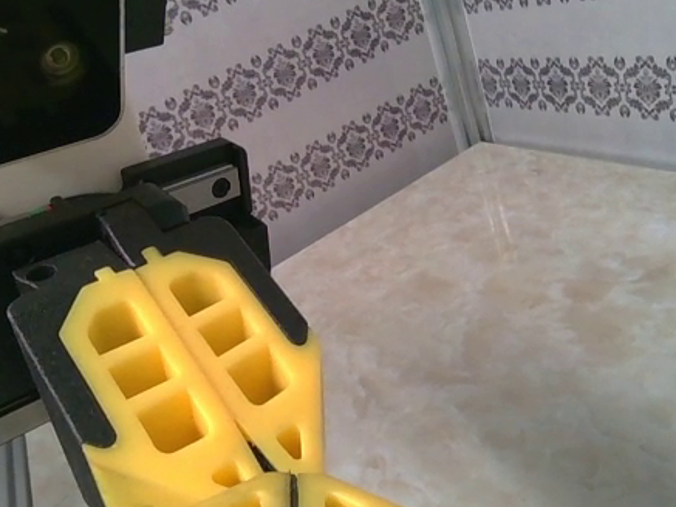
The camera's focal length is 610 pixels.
1. How much larger is the depth of pixel column 379, row 490 than that of pixel column 119, row 476?
0.326 metres more distance.
2. Let me know the depth of pixel column 220, row 121.
Maybe 0.752 metres.
3. Camera distance of pixel column 551, row 186?
I'd say 0.718 metres.
4. How far off is pixel column 48, row 272 from whoever took this picture?
0.129 metres, roughly.
5. Camera distance of pixel column 511, row 467?
Estimated at 0.409 metres.
6. Estimate, in the real 3D scene, the distance from pixel column 220, row 121 to pixel column 48, row 272.
It comes to 0.650 metres.
7. What's the distance from my viewpoint to pixel column 582, row 479?
Looks like 0.385 metres.
